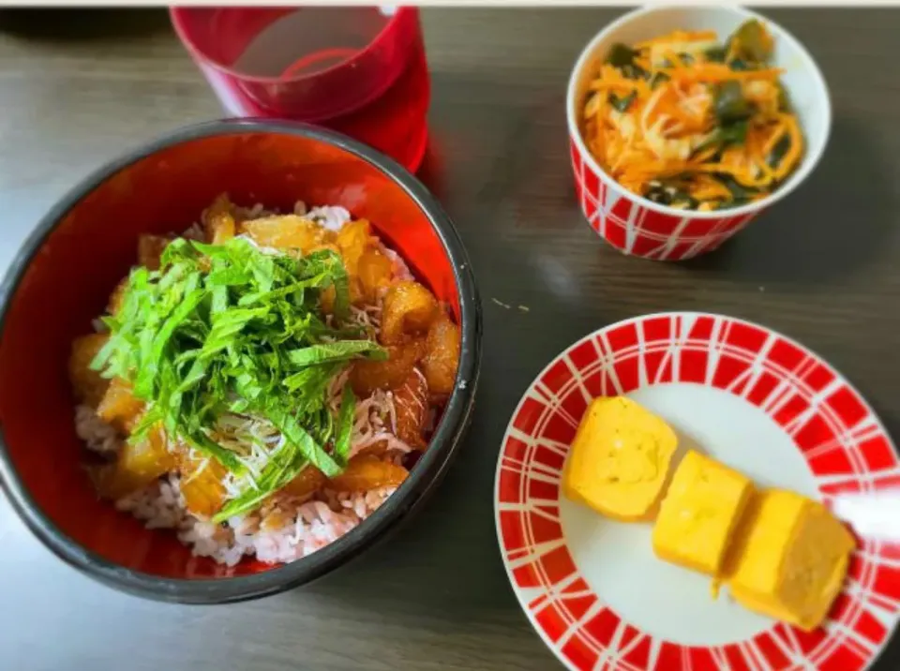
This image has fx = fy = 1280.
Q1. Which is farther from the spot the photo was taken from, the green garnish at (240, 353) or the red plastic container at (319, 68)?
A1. the red plastic container

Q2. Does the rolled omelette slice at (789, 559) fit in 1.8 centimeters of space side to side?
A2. No.

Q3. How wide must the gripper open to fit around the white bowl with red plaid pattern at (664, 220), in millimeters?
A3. My estimate is 95 millimeters.

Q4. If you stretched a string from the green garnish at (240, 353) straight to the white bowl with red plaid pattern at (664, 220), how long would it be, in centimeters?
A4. Around 15.0 centimeters.

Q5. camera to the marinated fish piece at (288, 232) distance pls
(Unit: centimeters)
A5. 42.7 centimeters.

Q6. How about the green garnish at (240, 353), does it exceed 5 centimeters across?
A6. Yes.

